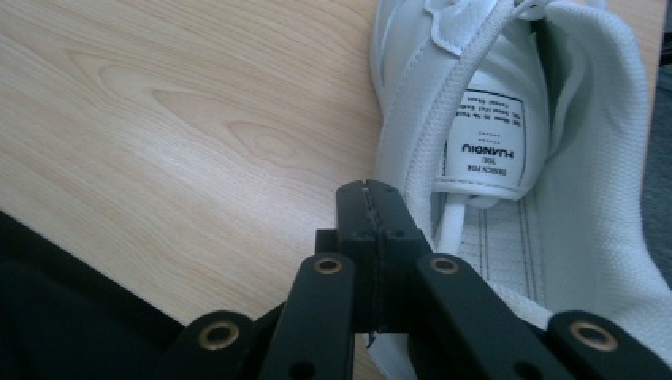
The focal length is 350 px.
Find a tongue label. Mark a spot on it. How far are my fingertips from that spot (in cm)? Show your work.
Where the fingertips would meet: at (362, 209), depth ~ 11.2 cm
Tongue label: at (484, 151), depth ~ 14.7 cm
Forward = object depth - fingertip depth = 14.7 - 11.2 = 3.5 cm
Right of the fingertips ~ 5.5 cm
Down from the fingertips ~ -2.3 cm
Straight-line distance = sqrt(forward**2 + right**2 + down**2) = sqrt(3.5**2 + 5.5**2 + (-2.3)**2) = 6.9 cm
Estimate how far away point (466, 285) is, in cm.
6.6
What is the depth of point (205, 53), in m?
0.235
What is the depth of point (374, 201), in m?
0.099
